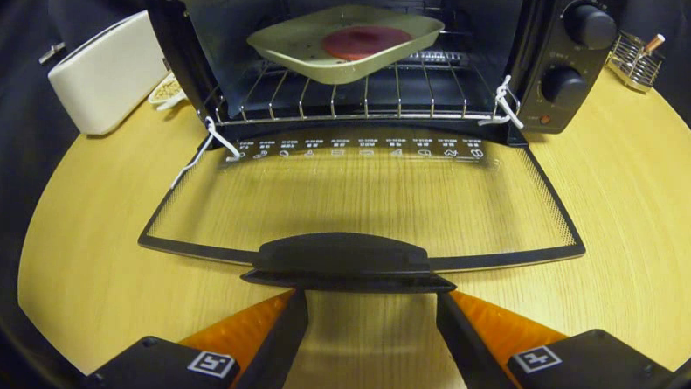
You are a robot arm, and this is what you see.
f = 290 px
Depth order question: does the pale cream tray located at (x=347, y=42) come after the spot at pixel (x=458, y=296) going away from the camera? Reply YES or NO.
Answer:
YES
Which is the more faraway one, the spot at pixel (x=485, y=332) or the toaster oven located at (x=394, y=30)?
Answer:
the toaster oven located at (x=394, y=30)
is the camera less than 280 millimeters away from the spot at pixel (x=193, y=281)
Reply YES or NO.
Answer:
YES
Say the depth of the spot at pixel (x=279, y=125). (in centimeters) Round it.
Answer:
25 centimeters
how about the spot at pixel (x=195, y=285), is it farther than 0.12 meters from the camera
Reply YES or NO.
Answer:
YES
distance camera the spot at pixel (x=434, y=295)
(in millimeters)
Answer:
164 millimeters
